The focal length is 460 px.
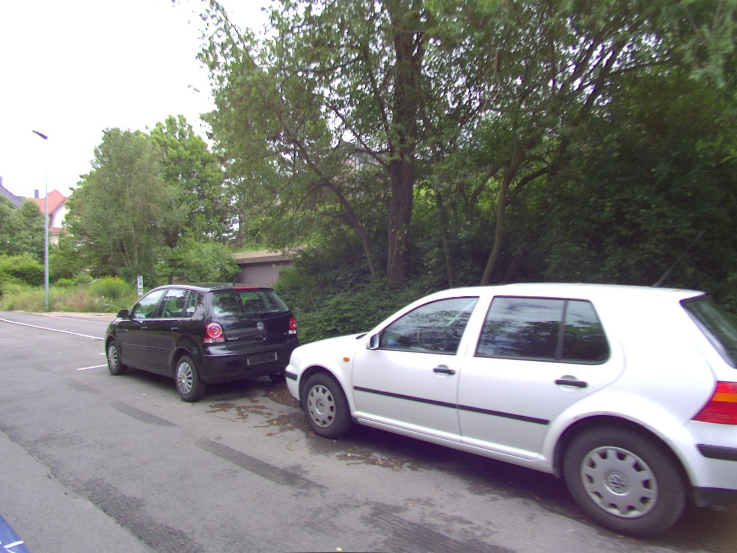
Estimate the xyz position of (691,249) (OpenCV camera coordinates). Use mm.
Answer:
(3812, -310, 5693)

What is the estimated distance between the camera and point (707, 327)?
8.76 ft

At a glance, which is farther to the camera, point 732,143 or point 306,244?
point 306,244

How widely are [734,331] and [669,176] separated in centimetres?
394

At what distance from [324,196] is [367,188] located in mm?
1418

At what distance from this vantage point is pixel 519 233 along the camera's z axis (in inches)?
316

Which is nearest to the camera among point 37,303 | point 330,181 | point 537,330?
point 537,330

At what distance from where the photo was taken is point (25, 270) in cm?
3570

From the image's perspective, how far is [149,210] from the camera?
2433cm

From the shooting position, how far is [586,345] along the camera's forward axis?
168 inches

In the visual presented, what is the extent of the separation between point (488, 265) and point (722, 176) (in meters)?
3.15

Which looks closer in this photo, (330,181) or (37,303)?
(330,181)

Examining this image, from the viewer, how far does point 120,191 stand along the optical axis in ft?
83.7

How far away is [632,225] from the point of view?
235 inches

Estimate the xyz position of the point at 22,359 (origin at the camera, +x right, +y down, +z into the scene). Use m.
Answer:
(-6.75, 1.56, 8.57)

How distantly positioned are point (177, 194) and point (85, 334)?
15.5m

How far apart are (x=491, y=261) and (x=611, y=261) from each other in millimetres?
1923

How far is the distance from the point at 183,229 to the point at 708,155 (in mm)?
29065

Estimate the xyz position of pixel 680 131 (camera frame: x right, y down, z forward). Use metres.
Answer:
(3.60, -1.64, 5.55)

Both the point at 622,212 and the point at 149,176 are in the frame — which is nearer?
the point at 622,212

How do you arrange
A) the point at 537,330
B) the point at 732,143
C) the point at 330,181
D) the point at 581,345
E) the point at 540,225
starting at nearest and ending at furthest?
the point at 537,330, the point at 581,345, the point at 732,143, the point at 540,225, the point at 330,181

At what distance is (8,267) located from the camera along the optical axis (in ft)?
116

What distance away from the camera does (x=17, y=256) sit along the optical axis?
38.9 meters
